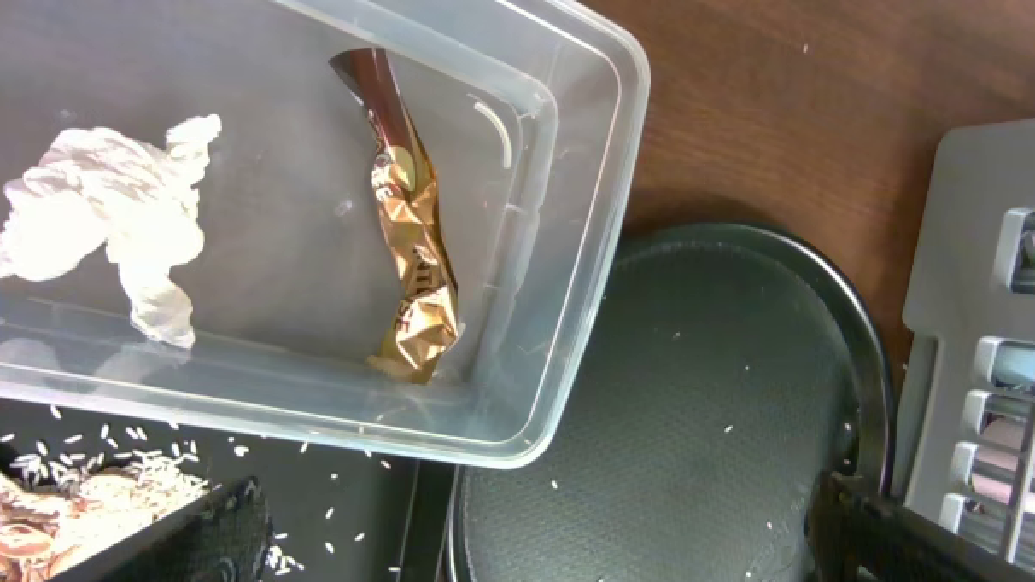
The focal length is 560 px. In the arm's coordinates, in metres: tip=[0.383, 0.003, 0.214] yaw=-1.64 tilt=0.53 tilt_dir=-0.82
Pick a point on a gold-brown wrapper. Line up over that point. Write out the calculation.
Gold-brown wrapper: pixel (422, 335)
Going straight down, the gripper lands at: (394, 346)
Error right in the picture ≈ 0.014 m
Error up in the picture ≈ 0.005 m
Picture right, in the arm's axes = (cos(yaw), sin(yaw)) = (cos(-1.64), sin(-1.64)) = (-0.069, -0.998)
Picture up, in the arm's axes = (-sin(yaw), cos(yaw)) = (0.998, -0.069)
Move = error right × picture right + error up × picture up = 0.014 × (-0.069, -0.998) + 0.005 × (0.998, -0.069) = (0.004, -0.014) m
Goal = tip + move = (0.383, 0.003) + (0.004, -0.014) = (0.387, -0.011) m
Distance to move = √(0.004² + (-0.014)²) = 0.015 m
Already lined up (within 0.02 m)? 0.015 < 0.02, so yes
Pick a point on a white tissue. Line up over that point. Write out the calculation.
White tissue: pixel (106, 190)
Going straight down, the gripper lands at: (394, 346)
Error right in the picture ≈ -0.110 m
Error up in the picture ≈ 0.069 m
Picture right, in the arm's axes = (cos(yaw), sin(yaw)) = (cos(-1.64), sin(-1.64)) = (-0.069, -0.998)
Picture up, in the arm's axes = (-sin(yaw), cos(yaw)) = (0.998, -0.069)
Move = error right × picture right + error up × picture up = -0.110 × (-0.069, -0.998) + 0.069 × (0.998, -0.069) = (0.076, 0.105) m
Goal = tip + move = (0.383, 0.003) + (0.076, 0.105) = (0.459, 0.108) m
Distance to move = √(0.076² + 0.105²) = 0.130 m
Already lined up (within 0.02 m)? 0.130 ≥ 0.02, so no
